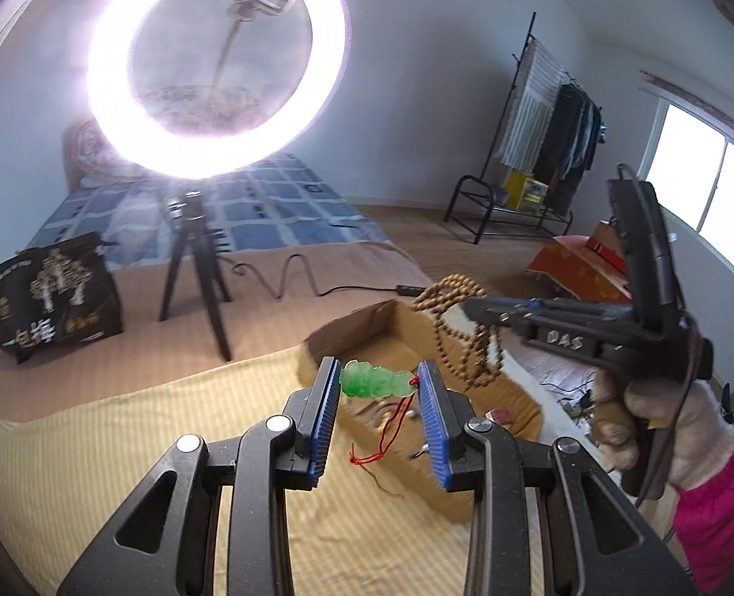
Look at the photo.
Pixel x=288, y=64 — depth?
About 23 centimetres.
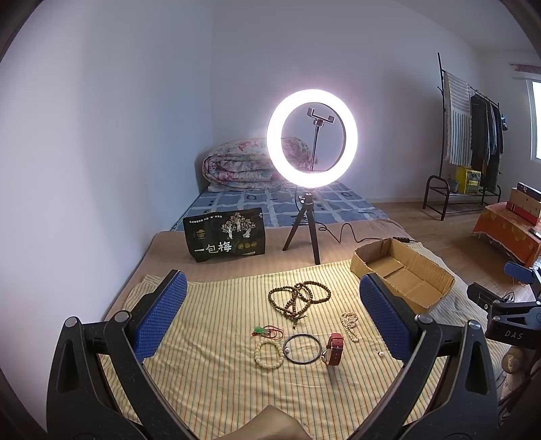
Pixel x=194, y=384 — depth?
About 24 centimetres.
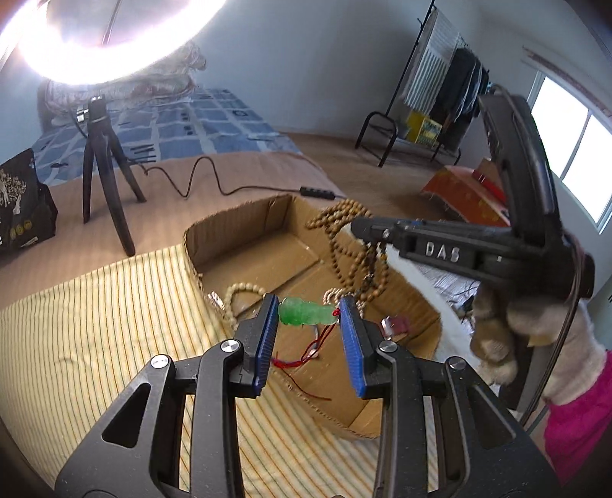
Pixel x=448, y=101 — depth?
About 154 centimetres.
